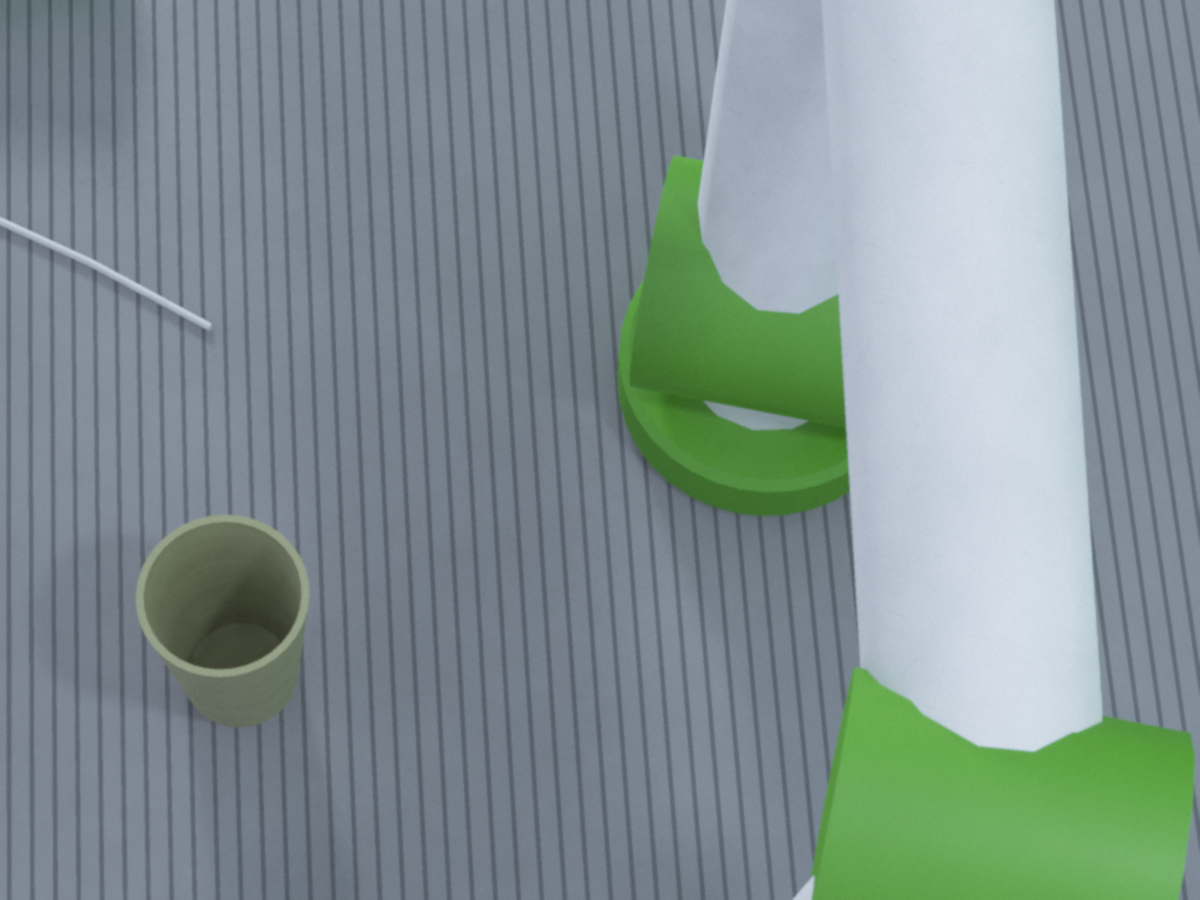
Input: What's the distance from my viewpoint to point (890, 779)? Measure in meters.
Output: approx. 1.00 m
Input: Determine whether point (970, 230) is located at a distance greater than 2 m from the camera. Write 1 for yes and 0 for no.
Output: 0
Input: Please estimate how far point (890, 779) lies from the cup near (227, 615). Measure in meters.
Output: approx. 0.48 m
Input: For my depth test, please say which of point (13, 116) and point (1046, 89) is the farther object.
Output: point (13, 116)
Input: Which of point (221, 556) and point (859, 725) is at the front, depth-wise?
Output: point (859, 725)
